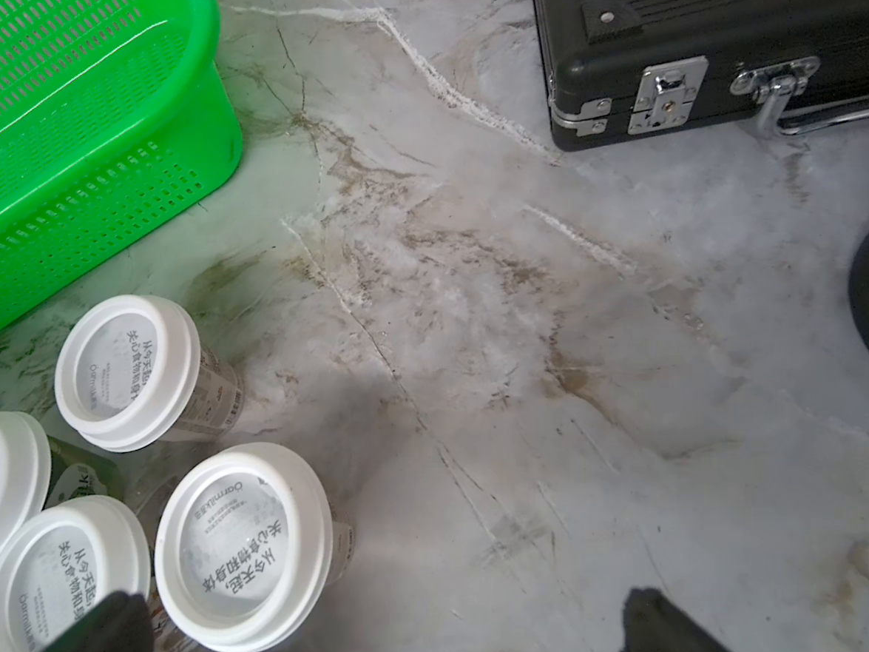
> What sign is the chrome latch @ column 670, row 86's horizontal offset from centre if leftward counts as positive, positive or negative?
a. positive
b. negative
b
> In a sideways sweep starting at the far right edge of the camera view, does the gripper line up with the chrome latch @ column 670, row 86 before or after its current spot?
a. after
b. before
b
